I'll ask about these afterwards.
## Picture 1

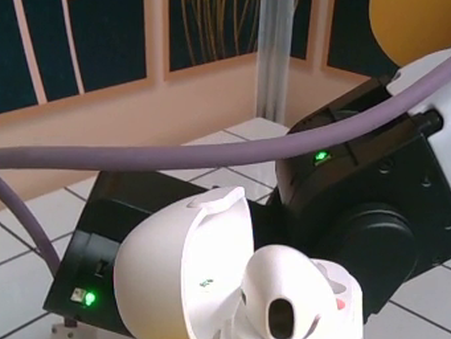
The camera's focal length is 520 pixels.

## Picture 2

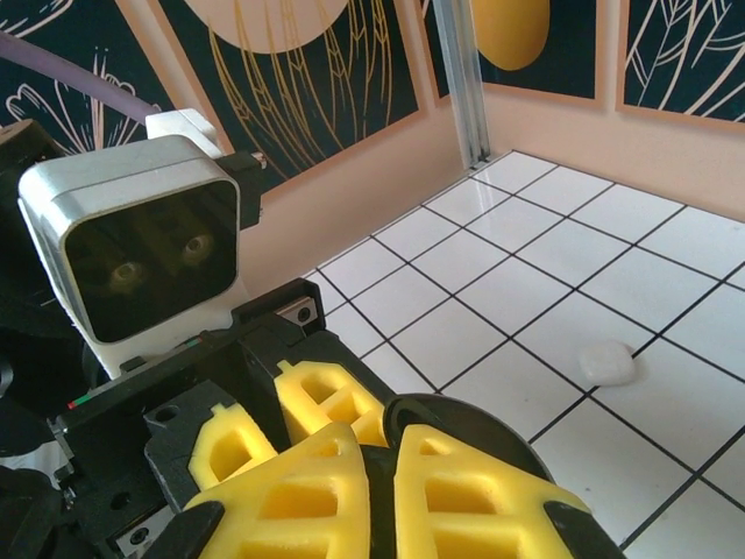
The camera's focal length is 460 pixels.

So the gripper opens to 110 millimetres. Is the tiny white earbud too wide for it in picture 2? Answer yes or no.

no

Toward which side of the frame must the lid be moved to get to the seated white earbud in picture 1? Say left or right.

right

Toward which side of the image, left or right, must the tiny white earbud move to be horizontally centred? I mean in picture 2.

left

